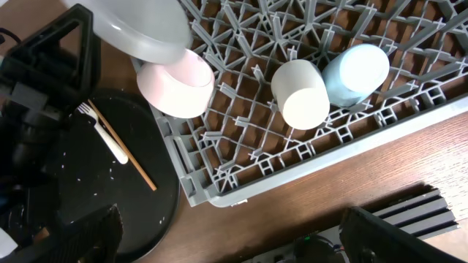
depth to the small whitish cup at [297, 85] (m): 0.289
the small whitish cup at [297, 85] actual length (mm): 97
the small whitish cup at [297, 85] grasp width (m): 0.060
